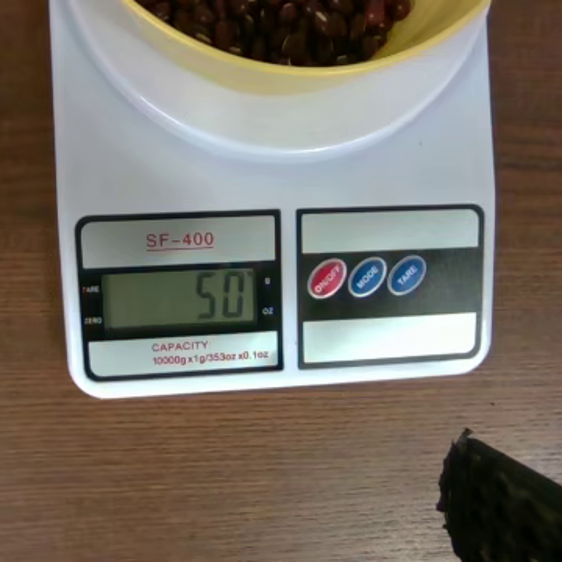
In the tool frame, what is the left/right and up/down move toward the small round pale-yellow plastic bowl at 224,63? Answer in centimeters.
0.3 cm to the right; 6.6 cm up
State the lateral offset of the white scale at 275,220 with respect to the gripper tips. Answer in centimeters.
2.1 cm to the right
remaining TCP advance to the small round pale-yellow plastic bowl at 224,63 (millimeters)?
51 mm
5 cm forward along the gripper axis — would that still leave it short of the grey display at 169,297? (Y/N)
Y
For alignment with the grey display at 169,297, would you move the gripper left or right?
left
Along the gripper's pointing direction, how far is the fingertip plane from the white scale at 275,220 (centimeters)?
9.3 cm
